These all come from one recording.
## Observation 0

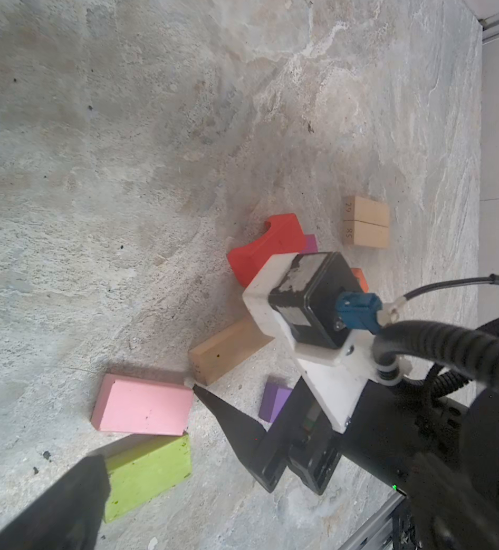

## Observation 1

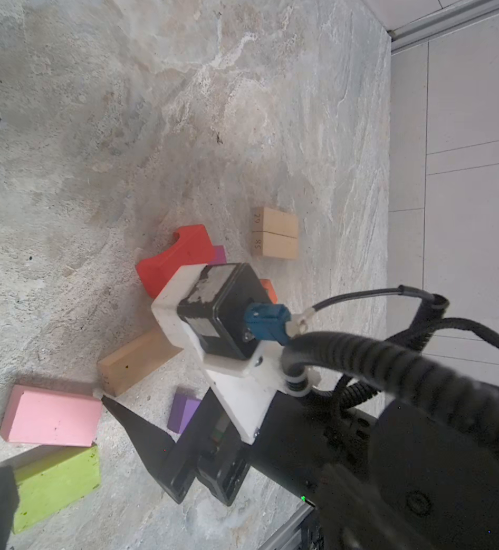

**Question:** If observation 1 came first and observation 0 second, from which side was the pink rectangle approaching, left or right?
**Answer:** left

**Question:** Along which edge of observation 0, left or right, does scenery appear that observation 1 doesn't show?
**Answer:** left

